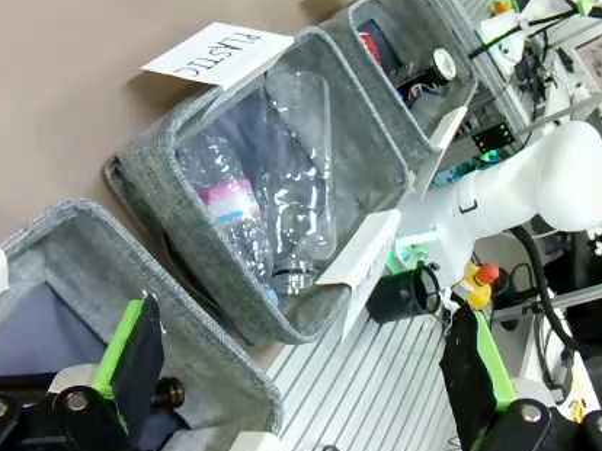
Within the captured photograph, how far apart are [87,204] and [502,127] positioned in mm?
1856

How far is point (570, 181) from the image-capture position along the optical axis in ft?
2.315

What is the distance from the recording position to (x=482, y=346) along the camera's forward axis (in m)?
0.122

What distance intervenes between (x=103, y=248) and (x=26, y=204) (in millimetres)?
91

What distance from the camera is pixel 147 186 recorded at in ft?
1.349

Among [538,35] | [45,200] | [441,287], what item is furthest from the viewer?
[538,35]

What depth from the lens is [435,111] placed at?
83.2 centimetres

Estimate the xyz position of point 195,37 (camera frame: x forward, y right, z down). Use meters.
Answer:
(0.512, -0.108, -0.194)

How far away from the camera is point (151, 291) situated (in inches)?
14.21

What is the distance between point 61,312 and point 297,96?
35.7 cm

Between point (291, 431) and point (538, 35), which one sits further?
point (538, 35)

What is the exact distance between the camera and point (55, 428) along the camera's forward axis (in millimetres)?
92

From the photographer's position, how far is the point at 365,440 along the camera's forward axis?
0.785m

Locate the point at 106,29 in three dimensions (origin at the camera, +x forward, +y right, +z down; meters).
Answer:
(0.478, -0.193, -0.195)

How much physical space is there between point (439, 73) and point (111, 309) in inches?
24.37

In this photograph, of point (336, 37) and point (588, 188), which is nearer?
point (336, 37)

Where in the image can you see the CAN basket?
[451,102]

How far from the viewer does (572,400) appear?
1125 millimetres
